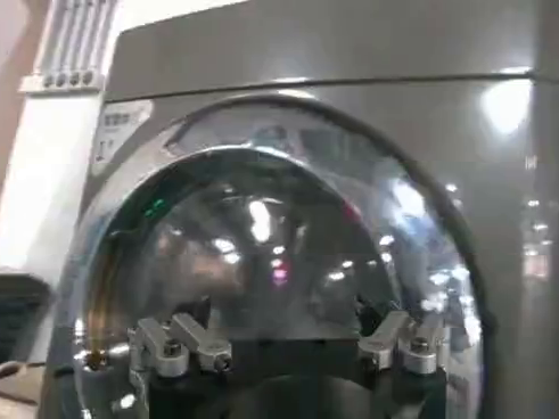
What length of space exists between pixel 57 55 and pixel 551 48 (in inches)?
86.30

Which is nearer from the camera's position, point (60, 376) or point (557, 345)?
point (557, 345)

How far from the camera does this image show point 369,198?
0.38 meters

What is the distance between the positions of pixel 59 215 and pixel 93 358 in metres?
1.48

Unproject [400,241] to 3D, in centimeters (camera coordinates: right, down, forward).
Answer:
(11.8, 3.2, 36.9)

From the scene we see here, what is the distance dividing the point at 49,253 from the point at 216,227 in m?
1.61

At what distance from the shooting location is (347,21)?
46.7cm

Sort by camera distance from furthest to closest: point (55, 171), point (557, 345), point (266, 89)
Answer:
point (55, 171) > point (266, 89) > point (557, 345)

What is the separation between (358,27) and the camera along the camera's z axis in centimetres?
45.9

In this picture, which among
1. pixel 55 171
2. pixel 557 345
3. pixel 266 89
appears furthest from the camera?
pixel 55 171

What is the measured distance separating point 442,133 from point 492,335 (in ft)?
0.68

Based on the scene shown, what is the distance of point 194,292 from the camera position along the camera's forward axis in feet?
1.61

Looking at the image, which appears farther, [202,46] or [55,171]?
[55,171]

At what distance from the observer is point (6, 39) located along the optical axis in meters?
1.44

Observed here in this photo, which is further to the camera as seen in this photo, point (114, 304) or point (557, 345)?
point (114, 304)

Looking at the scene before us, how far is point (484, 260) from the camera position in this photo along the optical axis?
1.205 feet

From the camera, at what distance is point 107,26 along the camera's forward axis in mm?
1784

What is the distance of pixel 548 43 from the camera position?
0.39 metres

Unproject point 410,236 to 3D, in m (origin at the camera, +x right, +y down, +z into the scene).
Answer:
(0.128, 0.026, 0.368)

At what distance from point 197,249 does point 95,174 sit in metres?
0.23

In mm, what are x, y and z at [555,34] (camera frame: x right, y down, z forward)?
(279, -177, 385)

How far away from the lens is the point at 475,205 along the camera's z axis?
0.38 metres

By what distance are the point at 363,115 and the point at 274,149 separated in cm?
10.8
